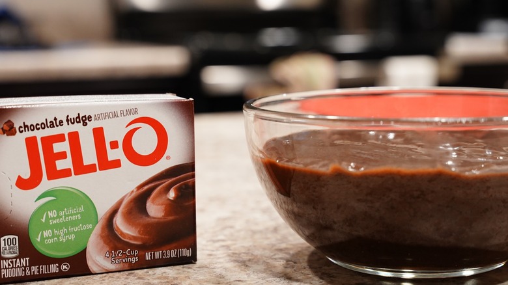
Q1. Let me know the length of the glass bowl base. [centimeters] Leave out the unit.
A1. 8.2

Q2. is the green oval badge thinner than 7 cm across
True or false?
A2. true

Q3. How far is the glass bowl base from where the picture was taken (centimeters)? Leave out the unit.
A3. 39.6

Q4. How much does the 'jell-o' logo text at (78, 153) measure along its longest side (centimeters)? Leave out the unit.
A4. 7.2

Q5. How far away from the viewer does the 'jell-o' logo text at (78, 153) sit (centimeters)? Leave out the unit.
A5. 40.0

